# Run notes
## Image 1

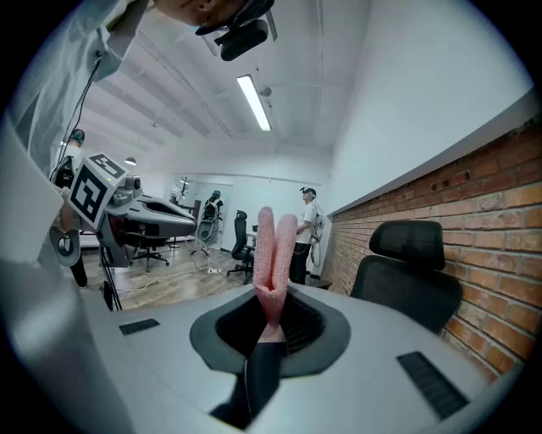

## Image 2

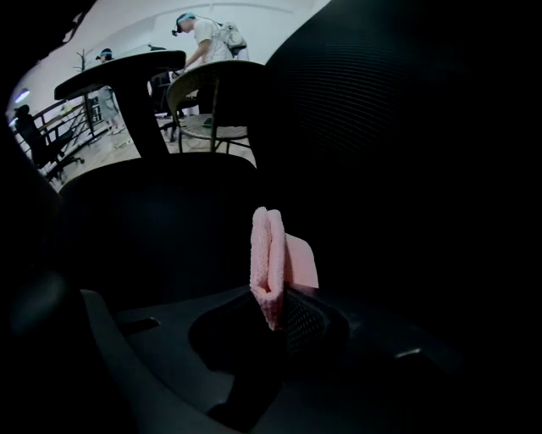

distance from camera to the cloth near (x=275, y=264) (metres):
0.09
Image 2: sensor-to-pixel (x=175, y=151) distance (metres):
0.97
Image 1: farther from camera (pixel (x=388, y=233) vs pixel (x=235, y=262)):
pixel (x=235, y=262)
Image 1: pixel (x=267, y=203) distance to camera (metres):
3.03
